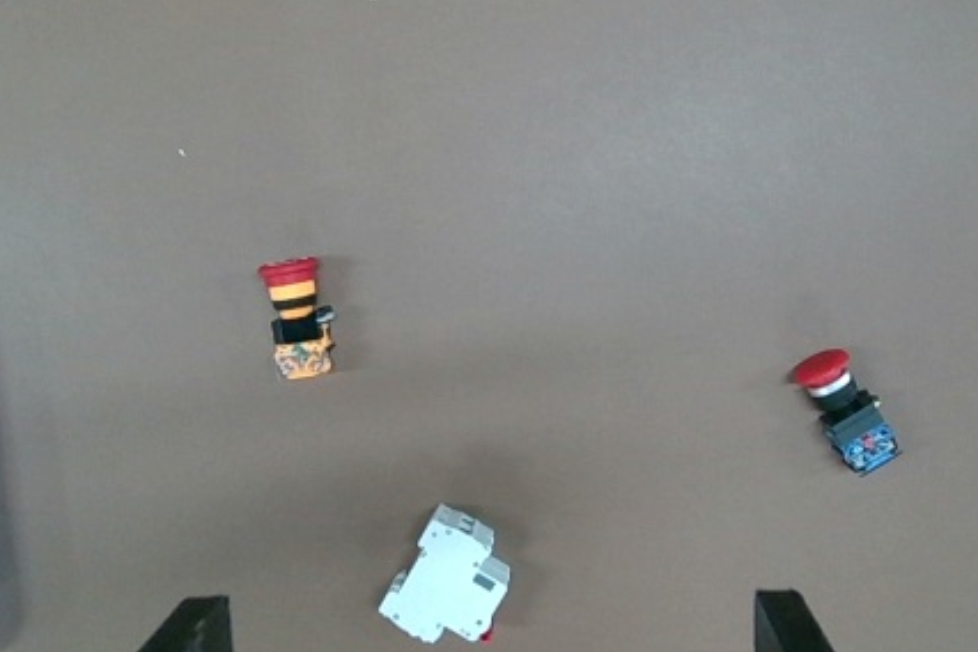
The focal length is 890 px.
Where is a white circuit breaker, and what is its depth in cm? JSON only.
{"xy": [458, 581], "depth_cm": 58.0}
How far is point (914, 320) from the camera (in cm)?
59.9
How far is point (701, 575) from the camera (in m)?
0.613
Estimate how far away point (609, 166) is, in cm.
59.6
